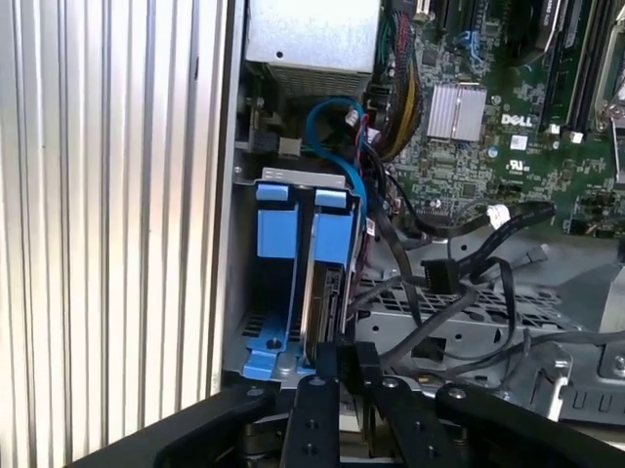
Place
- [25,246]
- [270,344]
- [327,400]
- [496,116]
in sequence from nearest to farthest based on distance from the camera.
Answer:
[327,400]
[270,344]
[496,116]
[25,246]

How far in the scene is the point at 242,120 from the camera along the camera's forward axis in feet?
0.660

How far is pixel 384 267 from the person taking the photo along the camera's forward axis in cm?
36.2

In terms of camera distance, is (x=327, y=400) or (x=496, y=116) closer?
(x=327, y=400)

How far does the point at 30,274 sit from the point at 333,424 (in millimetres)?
413

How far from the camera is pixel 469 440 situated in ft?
0.308

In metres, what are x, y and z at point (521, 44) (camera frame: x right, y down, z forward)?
(0.147, -0.137, 0.269)

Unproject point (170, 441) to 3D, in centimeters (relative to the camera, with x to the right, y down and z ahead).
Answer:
(-3.1, 4.4, 8.3)

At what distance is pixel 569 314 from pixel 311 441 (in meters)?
0.302

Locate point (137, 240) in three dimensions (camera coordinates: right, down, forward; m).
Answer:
(-0.171, 0.002, 0.374)

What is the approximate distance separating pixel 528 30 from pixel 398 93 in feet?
0.341

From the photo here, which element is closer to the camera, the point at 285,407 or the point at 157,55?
the point at 285,407

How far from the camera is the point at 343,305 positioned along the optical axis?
226mm

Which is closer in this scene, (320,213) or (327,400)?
(327,400)

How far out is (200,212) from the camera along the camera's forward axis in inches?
14.46

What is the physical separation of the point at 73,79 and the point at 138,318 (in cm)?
23.3

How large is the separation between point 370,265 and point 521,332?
13.7 centimetres

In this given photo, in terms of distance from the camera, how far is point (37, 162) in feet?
1.184

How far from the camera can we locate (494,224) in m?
0.234

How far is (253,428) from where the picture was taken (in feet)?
0.327

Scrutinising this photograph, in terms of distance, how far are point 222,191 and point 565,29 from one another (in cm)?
30.2

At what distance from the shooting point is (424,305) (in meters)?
0.299

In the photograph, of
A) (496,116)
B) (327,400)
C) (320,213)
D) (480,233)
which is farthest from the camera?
(480,233)
